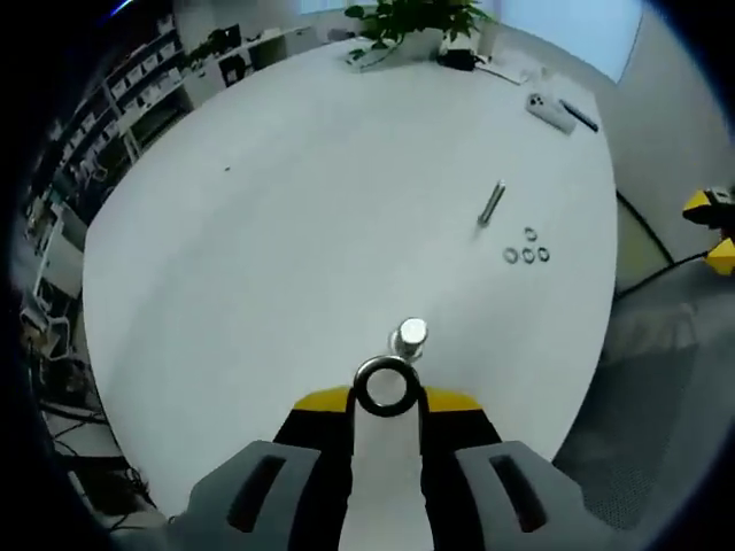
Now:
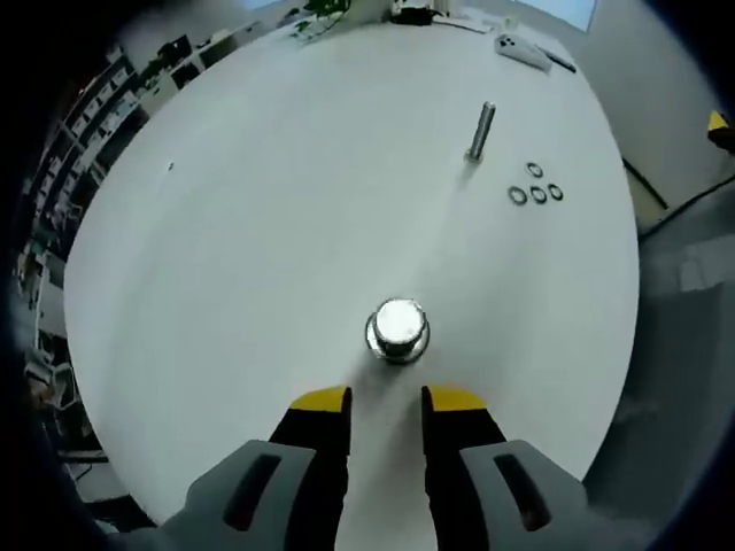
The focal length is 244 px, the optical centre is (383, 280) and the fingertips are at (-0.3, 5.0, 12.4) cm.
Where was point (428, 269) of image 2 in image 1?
[434, 306]
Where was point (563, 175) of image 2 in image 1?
[555, 238]
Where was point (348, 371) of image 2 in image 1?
[353, 372]
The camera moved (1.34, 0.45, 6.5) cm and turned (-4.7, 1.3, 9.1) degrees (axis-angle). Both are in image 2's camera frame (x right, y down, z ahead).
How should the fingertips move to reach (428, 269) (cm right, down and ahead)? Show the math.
Same point in image 1: (434, 306)
Lens distortion: small
With the camera's turn undone = (434, 306) rotated by (4.7, -1.3, -9.1) degrees = (430, 278)
Parallax in y = 278 - 269 = 9 px, too small to triangulate
Estimated depth ≈ 16.1 cm
Right of the camera = (x - centre x) · depth / focal length = (428 - 383) · 16.1 / 244 = 3.0 cm
Down from the camera = (y - centre y) · depth / focal length = (269 - 280) · 16.1 / 244 = -0.7 cm
Offset = (right, down, depth) - fingertips = (3.0, -0.7, 16.1) - (-0.3, 5.0, 12.4) = (3.3, -5.7, 3.7) cm
Between the fingers? no
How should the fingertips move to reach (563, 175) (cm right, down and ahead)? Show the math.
Same point in image 1: (555, 238)
Lens distortion: too large to triangulate
Estimated depth ≈ 18.7 cm
Right of the camera ≈ 18.9 cm
Down from the camera ≈ -11.1 cm
Offset = (right, down, depth) - fingertips = (18.9, -11.1, 18.7) - (-0.3, 5.0, 12.4) = (19.2, -16.1, 6.3) cm
Between the fingers? no
